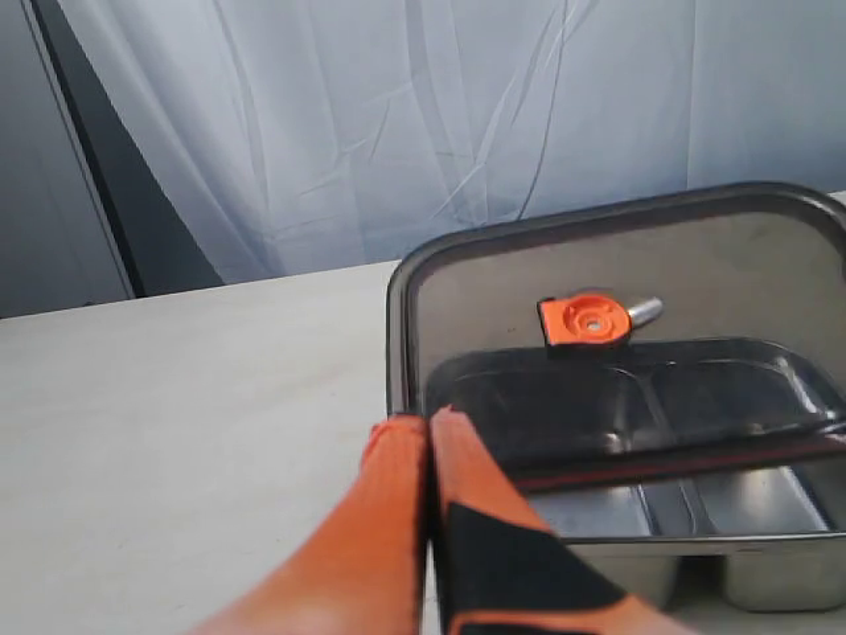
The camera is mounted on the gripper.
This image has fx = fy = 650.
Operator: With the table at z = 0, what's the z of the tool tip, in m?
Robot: 0.205
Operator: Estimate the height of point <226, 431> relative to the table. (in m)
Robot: 0.000
